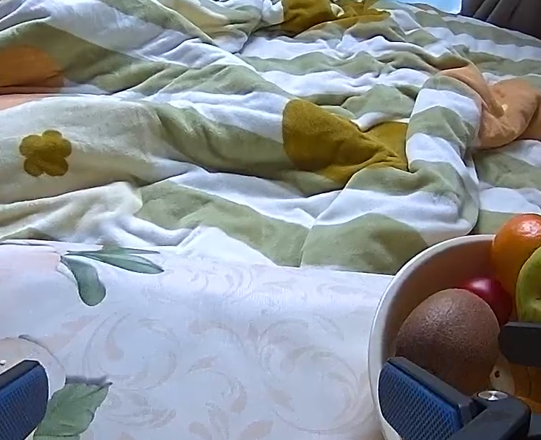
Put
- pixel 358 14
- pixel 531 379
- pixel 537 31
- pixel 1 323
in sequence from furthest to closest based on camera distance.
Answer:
pixel 537 31 → pixel 358 14 → pixel 1 323 → pixel 531 379

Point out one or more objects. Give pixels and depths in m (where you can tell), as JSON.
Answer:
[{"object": "red fruit", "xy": [488, 292], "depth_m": 0.288}, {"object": "orange", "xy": [524, 244]}, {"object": "floral sheet", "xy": [214, 353], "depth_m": 0.277}, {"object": "bowl", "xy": [387, 317], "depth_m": 0.264}, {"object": "rumpled striped blanket", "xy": [141, 114], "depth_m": 0.659}, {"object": "kiwi", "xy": [448, 324], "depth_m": 0.252}]

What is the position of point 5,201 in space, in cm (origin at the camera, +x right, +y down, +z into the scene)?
(-31.1, -2.4, 58.1)

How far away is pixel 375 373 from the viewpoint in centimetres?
23.8

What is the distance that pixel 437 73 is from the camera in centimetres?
89.1

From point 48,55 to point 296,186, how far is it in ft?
1.358

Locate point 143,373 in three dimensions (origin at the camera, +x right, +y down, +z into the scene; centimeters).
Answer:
(-6.4, 7.8, 26.2)

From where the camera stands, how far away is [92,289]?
0.973 feet

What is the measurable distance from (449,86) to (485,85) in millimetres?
87

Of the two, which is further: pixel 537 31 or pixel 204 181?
pixel 537 31

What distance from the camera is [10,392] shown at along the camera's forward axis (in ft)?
0.376

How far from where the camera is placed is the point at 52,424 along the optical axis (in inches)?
9.24

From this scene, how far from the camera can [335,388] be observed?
26.9cm

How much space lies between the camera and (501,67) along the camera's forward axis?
0.992 meters

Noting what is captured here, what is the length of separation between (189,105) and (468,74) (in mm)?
477

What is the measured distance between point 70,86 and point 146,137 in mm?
195

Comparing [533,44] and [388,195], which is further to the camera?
[533,44]

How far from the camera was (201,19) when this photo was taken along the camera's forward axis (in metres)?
0.899
